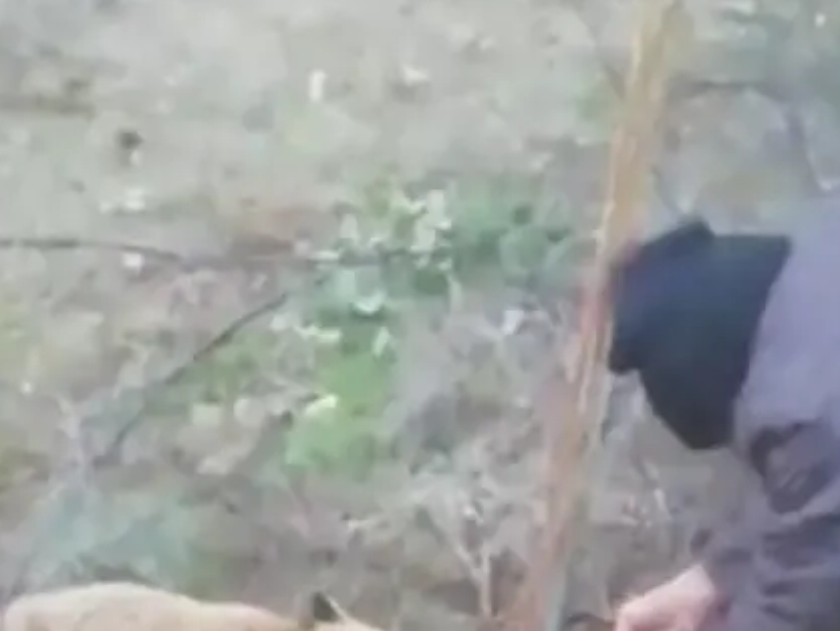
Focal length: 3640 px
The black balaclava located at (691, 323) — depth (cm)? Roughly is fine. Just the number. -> 384
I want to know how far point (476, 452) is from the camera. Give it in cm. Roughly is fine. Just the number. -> 428
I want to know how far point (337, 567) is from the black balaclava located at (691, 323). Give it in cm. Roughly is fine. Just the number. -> 68
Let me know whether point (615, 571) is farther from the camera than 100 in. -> yes
